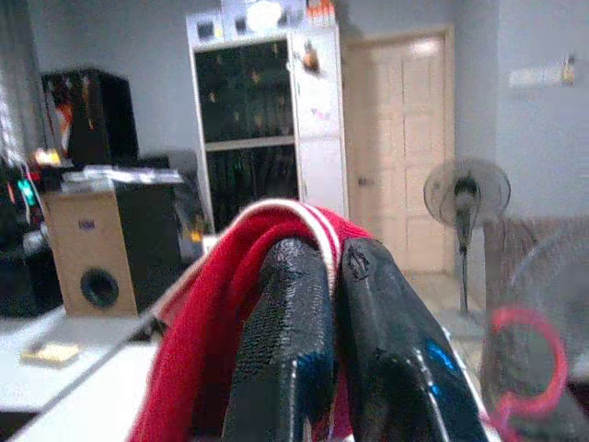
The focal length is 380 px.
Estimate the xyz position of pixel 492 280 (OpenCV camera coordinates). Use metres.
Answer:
(0.553, 0.168, 1.030)

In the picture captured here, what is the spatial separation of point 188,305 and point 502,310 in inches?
35.05

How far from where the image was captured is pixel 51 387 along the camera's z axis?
0.714 metres

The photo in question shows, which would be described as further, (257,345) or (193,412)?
(193,412)

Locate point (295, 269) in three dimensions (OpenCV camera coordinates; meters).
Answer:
(0.000, 0.010, 0.073)

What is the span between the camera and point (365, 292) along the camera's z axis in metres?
0.068

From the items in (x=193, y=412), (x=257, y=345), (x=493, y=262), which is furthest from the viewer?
(x=493, y=262)

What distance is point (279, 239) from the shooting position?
0.091 meters

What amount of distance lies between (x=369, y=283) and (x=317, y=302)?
0.036 ft

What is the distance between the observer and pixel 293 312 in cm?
6.3

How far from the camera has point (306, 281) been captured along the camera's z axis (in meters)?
0.070

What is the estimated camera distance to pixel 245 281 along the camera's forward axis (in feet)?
0.316

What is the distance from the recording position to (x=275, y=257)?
0.261 feet

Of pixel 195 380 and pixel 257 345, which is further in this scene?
pixel 195 380

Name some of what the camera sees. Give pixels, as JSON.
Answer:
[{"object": "door", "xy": [405, 138]}, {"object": "fan", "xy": [466, 198]}, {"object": "cabinet", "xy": [262, 128]}]

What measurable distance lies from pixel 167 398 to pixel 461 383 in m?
0.066

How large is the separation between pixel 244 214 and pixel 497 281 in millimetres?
1085

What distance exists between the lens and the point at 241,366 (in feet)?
0.198
